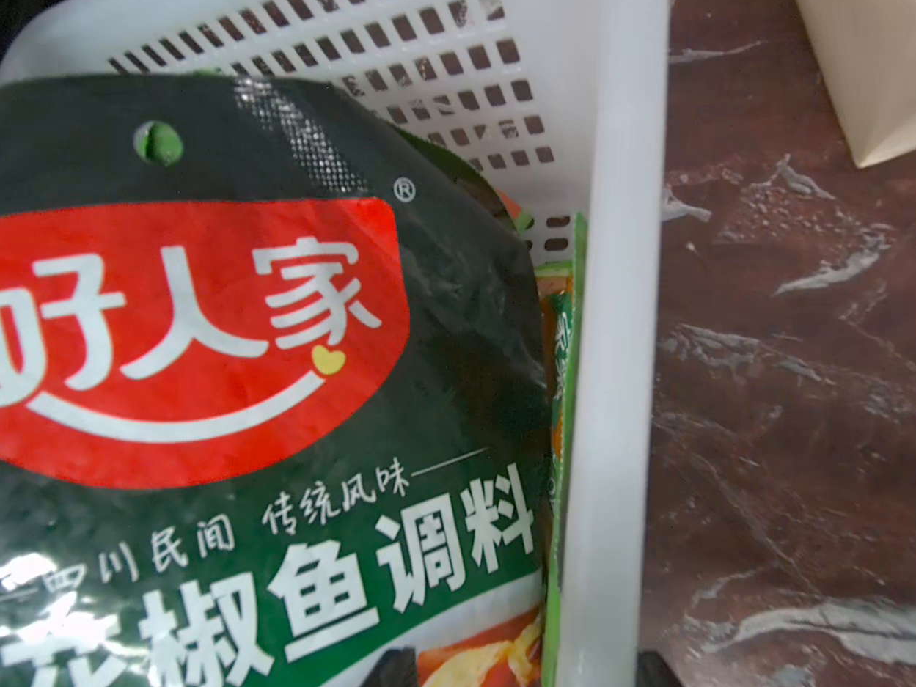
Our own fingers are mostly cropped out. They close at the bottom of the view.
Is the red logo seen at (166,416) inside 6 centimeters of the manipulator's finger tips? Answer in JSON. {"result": false}
